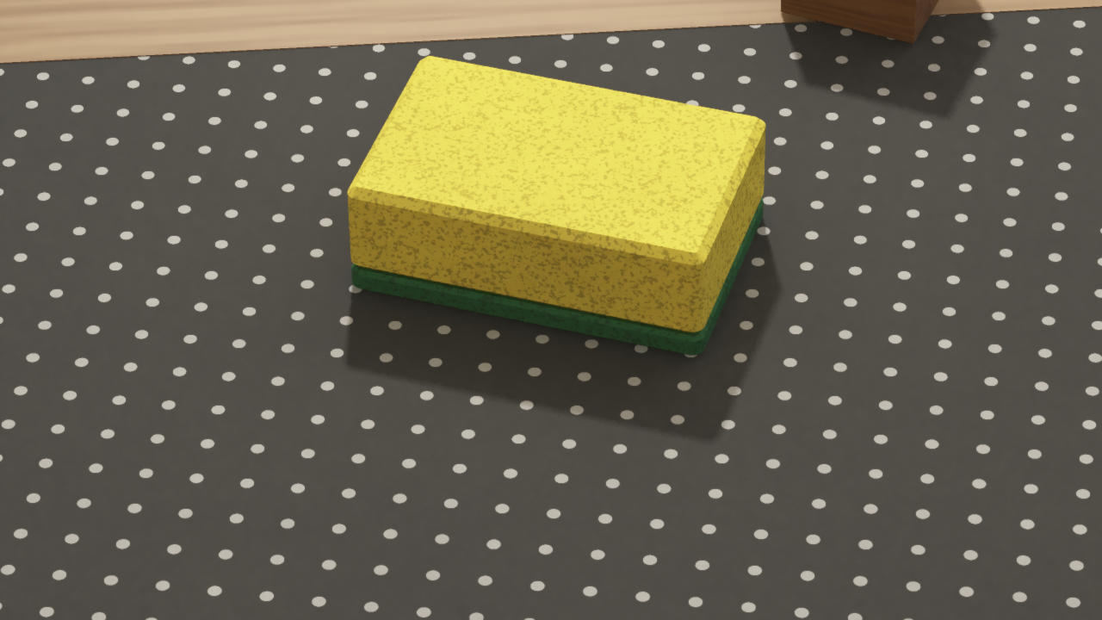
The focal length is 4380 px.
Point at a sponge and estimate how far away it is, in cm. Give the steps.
Pixel: (558, 204)
Edge pixels: (363, 164), (751, 241)
Apparent size = sqrt((751 - 363)^2 + (241 - 164)^2) = 396 px
Physical size: about 9.3 cm
Depth = focal length * physical size / apparent size = 4380 * 9.3 / 396 = 102.9 cm
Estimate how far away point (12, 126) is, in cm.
106.7
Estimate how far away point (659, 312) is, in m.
0.994
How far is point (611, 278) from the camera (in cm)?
99.2
